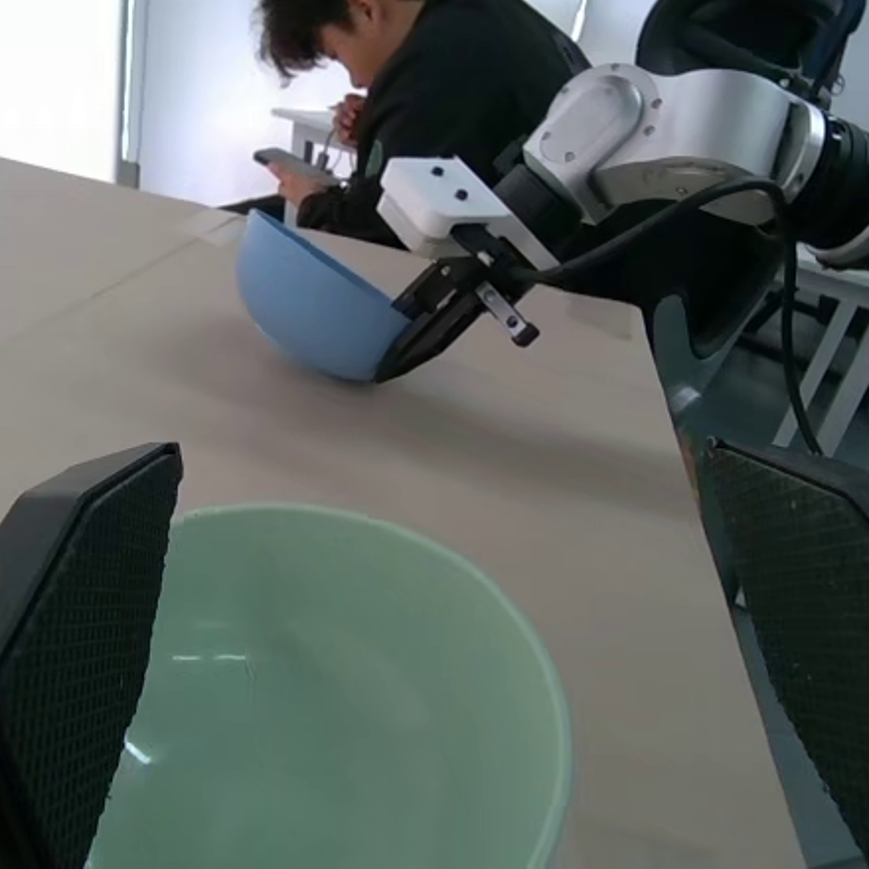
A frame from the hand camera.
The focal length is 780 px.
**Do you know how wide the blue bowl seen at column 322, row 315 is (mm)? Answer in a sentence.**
The breadth of the blue bowl seen at column 322, row 315 is about 60 mm.

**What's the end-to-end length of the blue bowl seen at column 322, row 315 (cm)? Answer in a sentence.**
At its longest, the blue bowl seen at column 322, row 315 measures roughly 10.0 cm.

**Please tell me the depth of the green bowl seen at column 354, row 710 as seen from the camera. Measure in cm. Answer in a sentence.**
Looking through the camera, the green bowl seen at column 354, row 710 is about 23.4 cm away.

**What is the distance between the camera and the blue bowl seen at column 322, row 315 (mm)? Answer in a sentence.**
The estimated depth of the blue bowl seen at column 322, row 315 from the camera is 423 mm.

